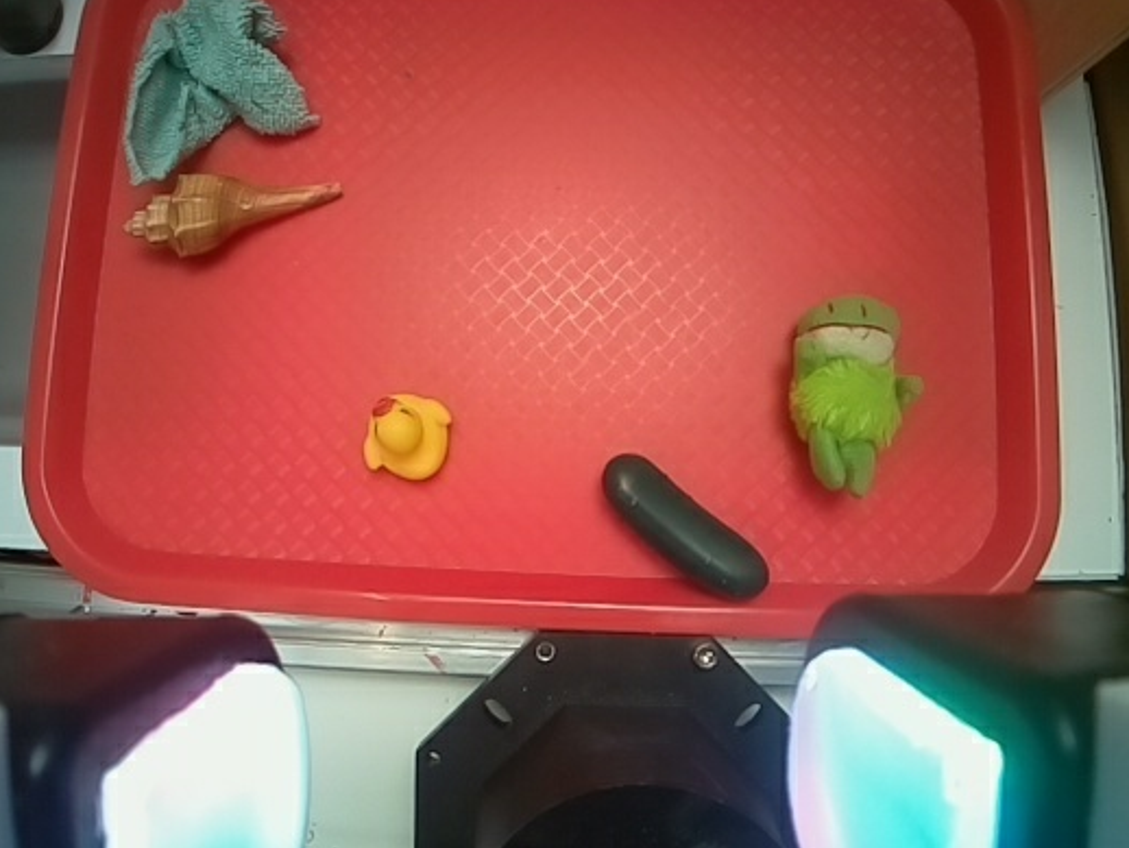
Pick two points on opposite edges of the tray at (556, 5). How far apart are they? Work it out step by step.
Real size ≈ 41.9 cm
Edge pixels: (49, 246), (1048, 283)
Apparent size = √((1048 − 49)² + (283 − 246)²) = 1000 px
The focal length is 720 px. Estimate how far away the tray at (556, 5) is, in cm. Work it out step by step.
Distance = focal length × real size / apparent size = 720 × 41.9 / 1000 = 30.2 cm
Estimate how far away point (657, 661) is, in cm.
27.1
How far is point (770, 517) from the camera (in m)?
0.29
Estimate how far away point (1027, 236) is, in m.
0.29
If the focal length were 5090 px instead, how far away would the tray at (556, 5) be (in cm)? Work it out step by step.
Distance = focal length × real size / apparent size = 5090 × 41.9 / 1000 = 213.3 cm
